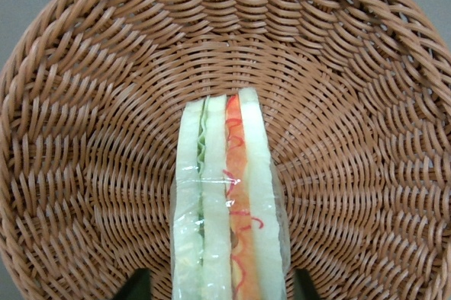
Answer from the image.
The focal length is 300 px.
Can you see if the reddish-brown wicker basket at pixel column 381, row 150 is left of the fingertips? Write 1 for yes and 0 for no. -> 0
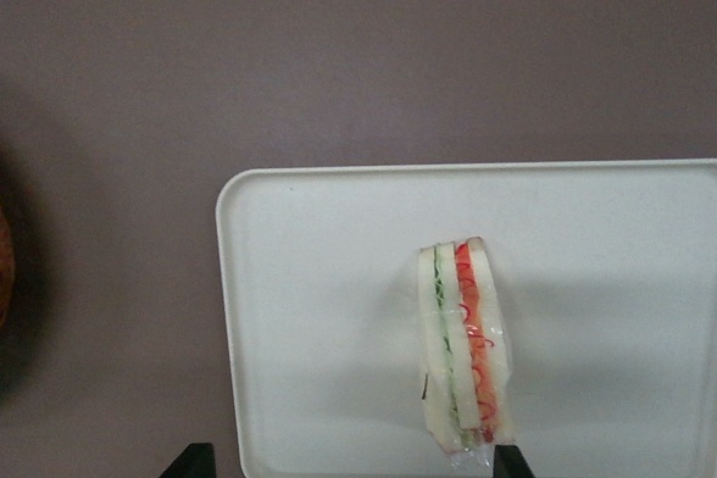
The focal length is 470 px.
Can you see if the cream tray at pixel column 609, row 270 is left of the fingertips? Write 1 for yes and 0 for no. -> 0
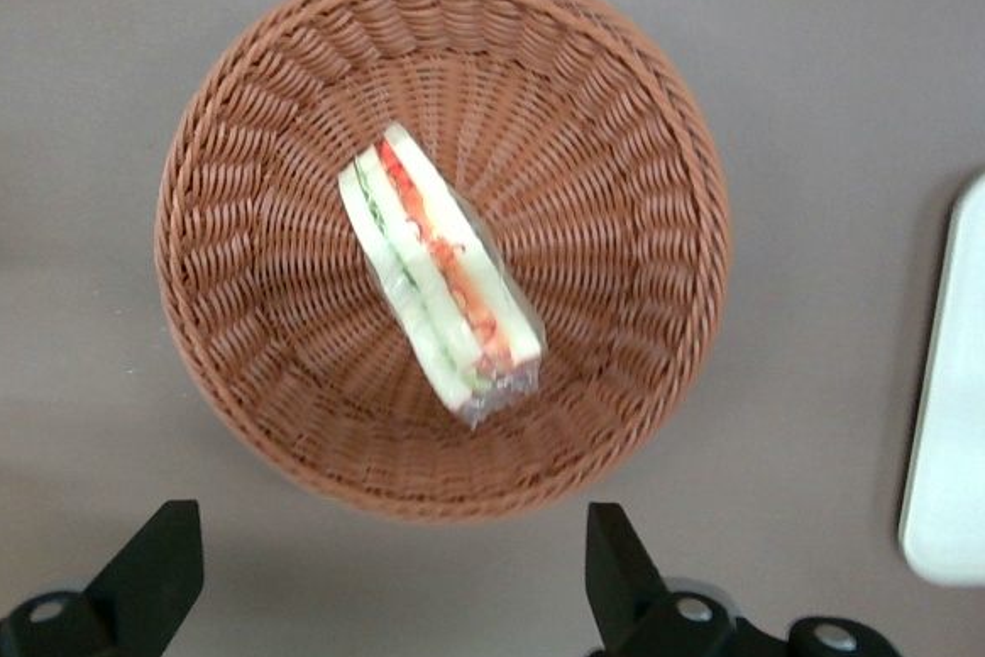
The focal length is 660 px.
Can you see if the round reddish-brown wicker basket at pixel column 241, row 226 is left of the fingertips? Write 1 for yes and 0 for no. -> 1
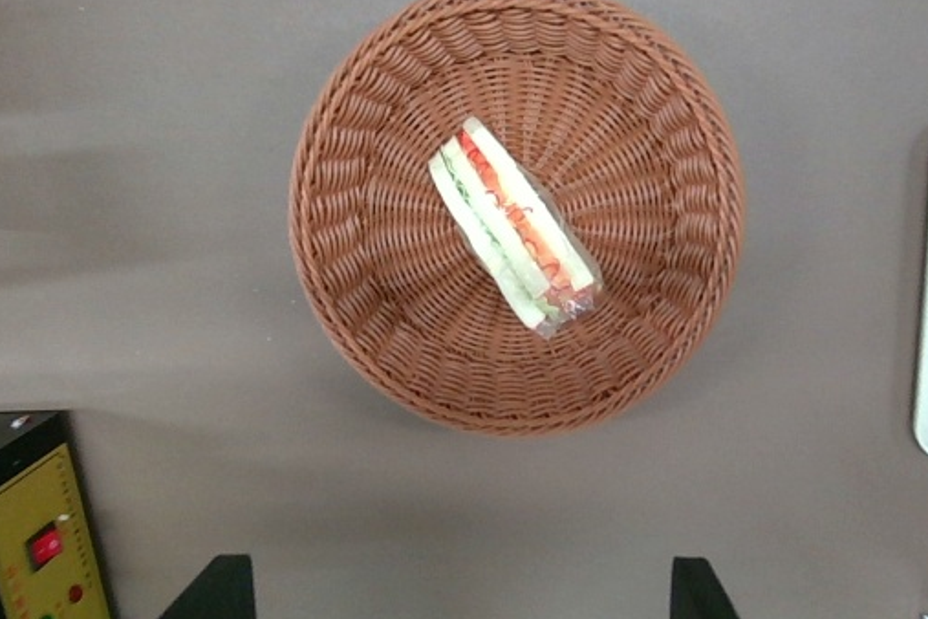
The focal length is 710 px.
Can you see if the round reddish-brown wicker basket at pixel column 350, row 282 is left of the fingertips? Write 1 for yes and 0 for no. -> 1
